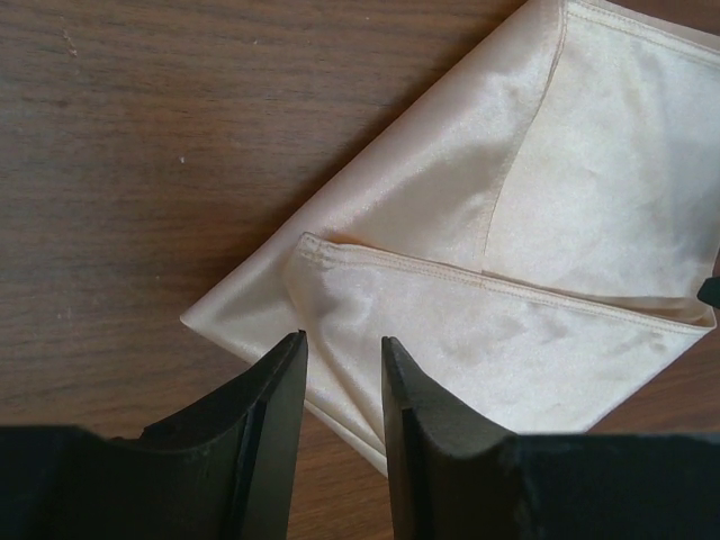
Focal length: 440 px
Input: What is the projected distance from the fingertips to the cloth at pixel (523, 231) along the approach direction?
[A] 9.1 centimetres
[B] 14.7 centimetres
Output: [A] 9.1 centimetres
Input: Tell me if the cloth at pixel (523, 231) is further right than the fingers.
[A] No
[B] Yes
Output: [B] Yes
